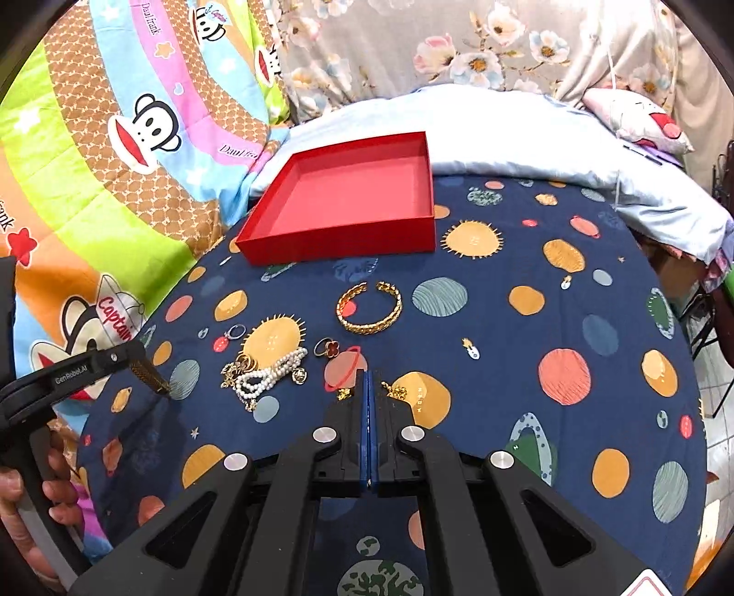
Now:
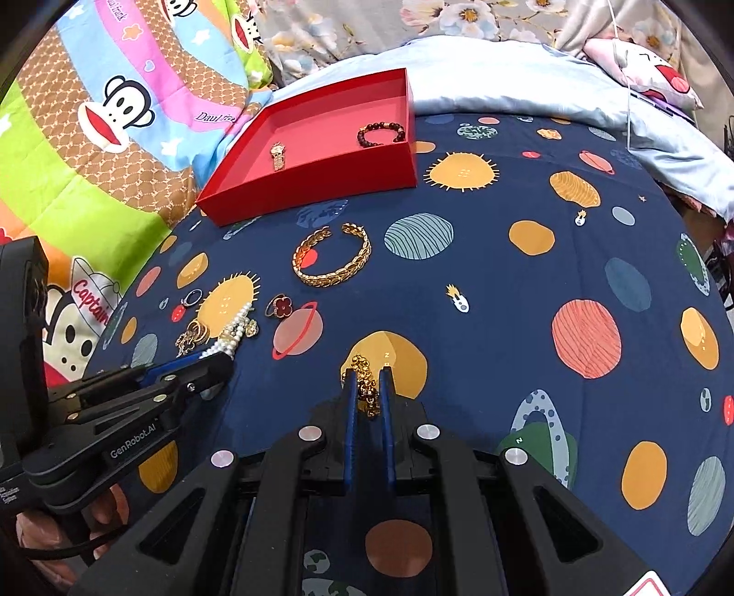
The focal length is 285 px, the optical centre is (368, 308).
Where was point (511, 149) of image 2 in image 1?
[513, 216]
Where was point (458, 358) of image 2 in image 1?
[471, 391]
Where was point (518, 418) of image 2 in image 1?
[515, 432]
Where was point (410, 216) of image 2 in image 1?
[432, 279]
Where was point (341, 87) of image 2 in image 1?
[365, 144]
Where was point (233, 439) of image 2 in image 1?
hidden
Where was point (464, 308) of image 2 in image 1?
[476, 356]
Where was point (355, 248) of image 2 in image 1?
[389, 304]
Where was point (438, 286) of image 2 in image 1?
[456, 338]
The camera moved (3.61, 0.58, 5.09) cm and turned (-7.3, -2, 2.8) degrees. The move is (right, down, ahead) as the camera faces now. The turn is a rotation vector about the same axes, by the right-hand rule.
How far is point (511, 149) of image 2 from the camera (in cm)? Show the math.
Match in image 1: (513, 216)
Lens distortion: too large to triangulate
Estimated depth ≈ 24.2 cm
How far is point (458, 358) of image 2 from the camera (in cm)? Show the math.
Match in image 1: (471, 391)
Lens distortion: too large to triangulate
Estimated depth ≈ 13.7 cm
